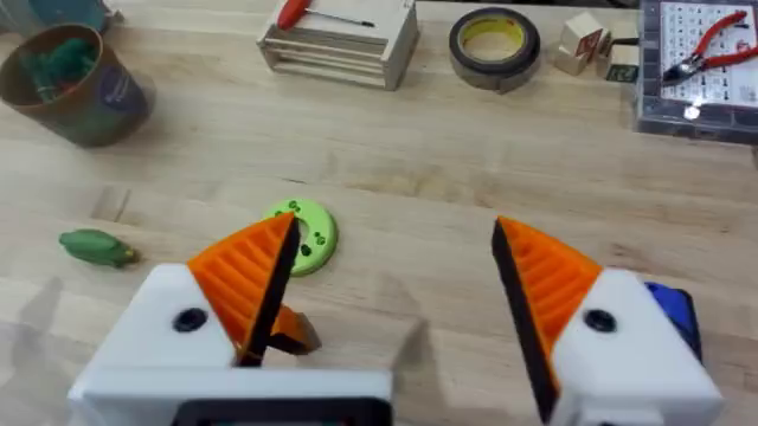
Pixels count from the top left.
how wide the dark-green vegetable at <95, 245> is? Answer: 1.4 inches
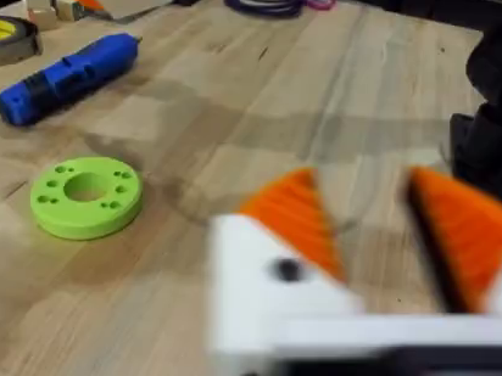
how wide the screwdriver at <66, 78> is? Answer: 1.9 inches
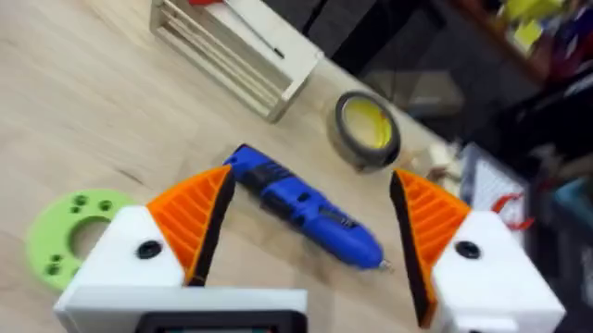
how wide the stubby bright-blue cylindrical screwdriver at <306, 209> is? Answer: 1.9 inches
